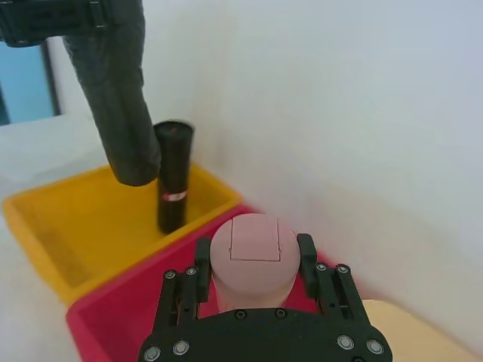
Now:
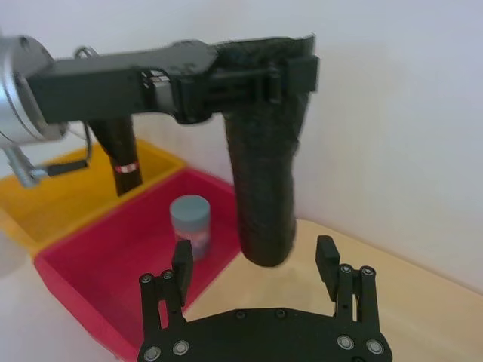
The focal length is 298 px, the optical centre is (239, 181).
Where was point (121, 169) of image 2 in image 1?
[169, 197]
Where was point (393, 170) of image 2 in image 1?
out of view
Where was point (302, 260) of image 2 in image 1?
hidden
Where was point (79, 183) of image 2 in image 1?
[114, 199]
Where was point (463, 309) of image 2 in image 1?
out of view
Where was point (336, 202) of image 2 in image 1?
[434, 289]
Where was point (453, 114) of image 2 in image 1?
out of view
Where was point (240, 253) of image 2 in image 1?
hidden
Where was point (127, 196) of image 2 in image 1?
[175, 235]
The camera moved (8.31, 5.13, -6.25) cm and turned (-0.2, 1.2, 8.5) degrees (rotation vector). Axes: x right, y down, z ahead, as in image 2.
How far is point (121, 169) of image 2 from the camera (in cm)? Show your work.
Match in image 1: (169, 197)
Lens distortion: small
Corrected for the turn = (169, 197) rotated by (0.2, -1.2, -8.5) degrees = (166, 207)
Disparity in x = 166 - 121 = 45 px
Pixels from centre = 166 - 239 = -73 px
Depth = (focal length * move right - pixels from centre * move ahead) / disparity = (298 * 8.31 - (-73) * (-6.25)) / 45 = (2476.38 - 456.25) / 45 = 2020.13 / 45 = 44.9 cm
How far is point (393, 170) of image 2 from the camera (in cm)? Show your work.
Match in image 1: out of view, so can't triangulate
Depth by eye ≈ 30.1 cm
